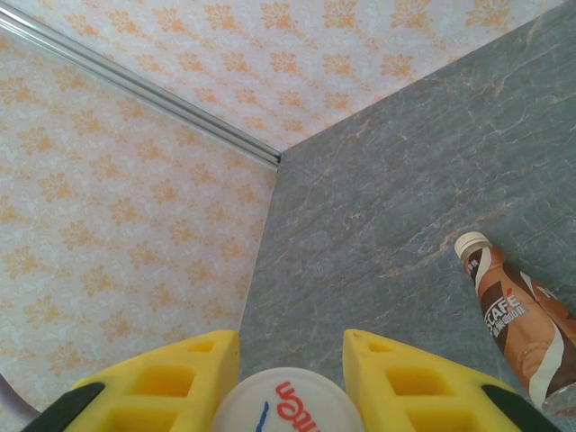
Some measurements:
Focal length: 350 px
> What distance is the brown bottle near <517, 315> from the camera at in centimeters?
26.8
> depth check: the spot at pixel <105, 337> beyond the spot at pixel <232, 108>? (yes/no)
No
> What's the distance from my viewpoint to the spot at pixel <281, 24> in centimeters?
52.8
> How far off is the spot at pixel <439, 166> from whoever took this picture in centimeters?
45.5
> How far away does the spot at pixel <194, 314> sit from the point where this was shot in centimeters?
75.8
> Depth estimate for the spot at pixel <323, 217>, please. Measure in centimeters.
62.3
